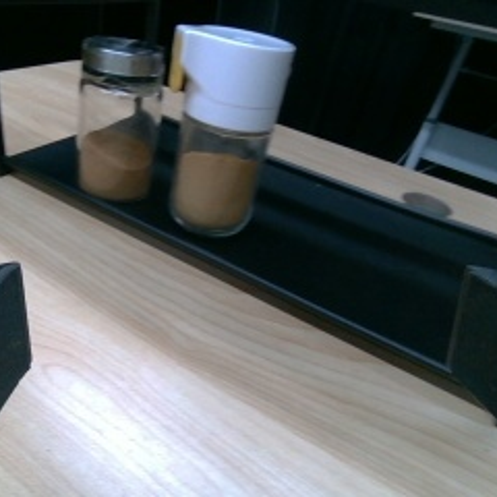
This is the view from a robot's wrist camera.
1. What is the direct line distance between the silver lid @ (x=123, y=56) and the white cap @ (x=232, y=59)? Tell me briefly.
Just about 8.1 centimeters.
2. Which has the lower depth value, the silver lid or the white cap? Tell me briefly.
The white cap, I think.
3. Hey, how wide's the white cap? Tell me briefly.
It measures about 6.6 centimeters.
